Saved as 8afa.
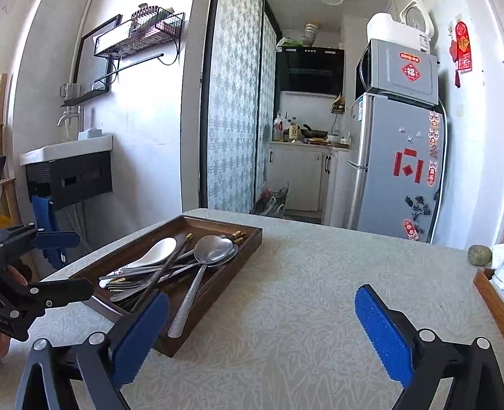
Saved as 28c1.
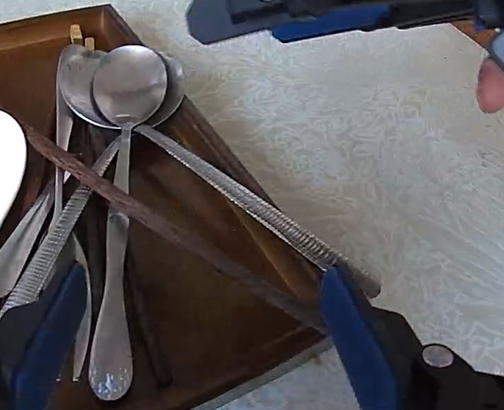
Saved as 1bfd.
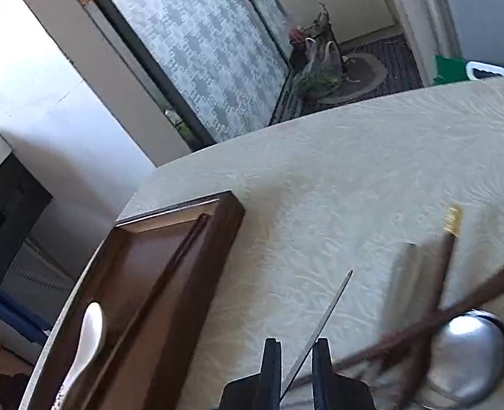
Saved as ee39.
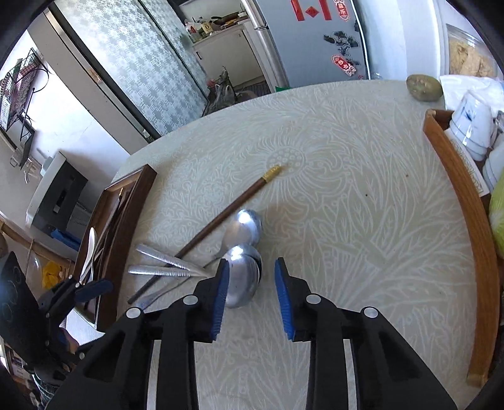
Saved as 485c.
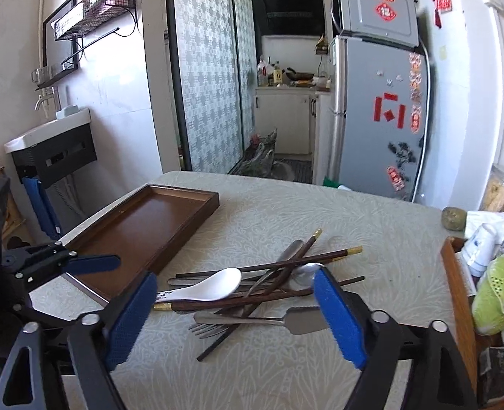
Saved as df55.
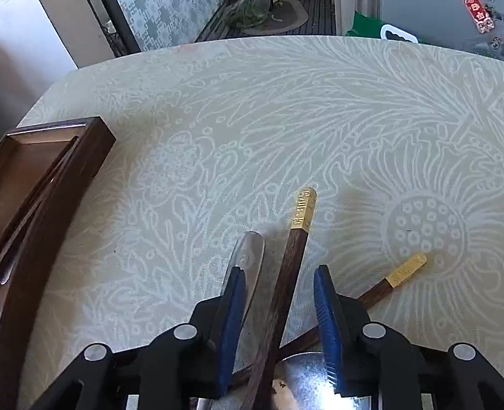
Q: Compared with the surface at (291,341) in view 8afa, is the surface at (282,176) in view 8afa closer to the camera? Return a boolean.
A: false
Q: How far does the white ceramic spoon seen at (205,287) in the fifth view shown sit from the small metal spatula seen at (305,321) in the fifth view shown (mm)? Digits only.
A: 122
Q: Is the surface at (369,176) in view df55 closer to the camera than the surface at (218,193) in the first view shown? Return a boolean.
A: true
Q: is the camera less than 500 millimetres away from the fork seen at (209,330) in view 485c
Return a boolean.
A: true
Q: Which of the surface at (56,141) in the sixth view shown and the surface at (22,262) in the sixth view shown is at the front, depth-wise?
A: surface at (22,262) in the sixth view shown
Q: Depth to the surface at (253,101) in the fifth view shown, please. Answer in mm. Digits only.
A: 2096
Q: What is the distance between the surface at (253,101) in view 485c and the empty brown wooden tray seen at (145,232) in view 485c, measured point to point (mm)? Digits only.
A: 2041
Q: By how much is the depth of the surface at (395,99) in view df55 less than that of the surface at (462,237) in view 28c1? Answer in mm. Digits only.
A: 46
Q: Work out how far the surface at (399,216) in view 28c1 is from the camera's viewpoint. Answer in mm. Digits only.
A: 237
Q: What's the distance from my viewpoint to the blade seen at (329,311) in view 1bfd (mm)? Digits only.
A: 226
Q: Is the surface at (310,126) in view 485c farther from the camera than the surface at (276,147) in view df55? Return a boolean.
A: true
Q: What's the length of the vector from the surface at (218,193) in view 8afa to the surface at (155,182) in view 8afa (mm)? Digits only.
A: 471
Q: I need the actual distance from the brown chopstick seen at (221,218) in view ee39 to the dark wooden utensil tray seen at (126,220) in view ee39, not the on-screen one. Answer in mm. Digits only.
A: 165
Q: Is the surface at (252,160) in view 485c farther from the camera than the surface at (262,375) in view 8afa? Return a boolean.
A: true
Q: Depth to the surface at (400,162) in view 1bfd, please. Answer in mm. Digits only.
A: 288
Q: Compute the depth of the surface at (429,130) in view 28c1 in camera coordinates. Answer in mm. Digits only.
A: 304
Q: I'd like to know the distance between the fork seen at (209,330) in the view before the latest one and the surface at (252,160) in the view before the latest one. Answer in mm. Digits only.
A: 1724
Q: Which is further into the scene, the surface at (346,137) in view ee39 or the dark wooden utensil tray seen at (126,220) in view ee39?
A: dark wooden utensil tray seen at (126,220) in view ee39
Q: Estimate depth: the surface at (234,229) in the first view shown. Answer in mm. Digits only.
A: 428
